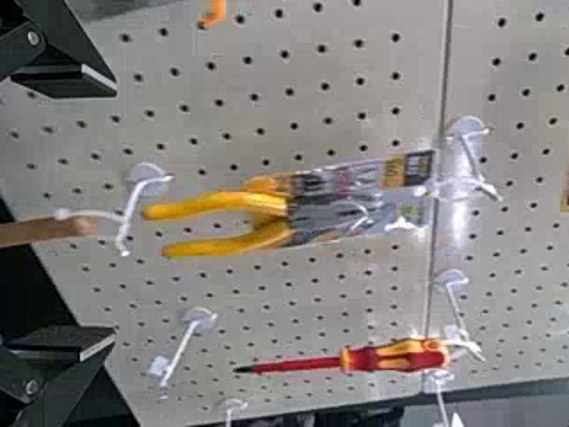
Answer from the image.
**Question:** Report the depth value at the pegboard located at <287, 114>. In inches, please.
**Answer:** 12.8 in.

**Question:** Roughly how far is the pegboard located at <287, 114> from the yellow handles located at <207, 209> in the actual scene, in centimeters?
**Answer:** 11.9 cm.

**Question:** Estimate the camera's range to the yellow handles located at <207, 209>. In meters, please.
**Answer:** 0.257 m.

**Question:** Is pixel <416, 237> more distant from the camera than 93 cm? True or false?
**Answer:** False.

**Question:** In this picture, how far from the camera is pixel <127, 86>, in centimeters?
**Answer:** 30.8 cm.

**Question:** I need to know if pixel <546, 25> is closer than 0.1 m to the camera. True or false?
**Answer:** False.

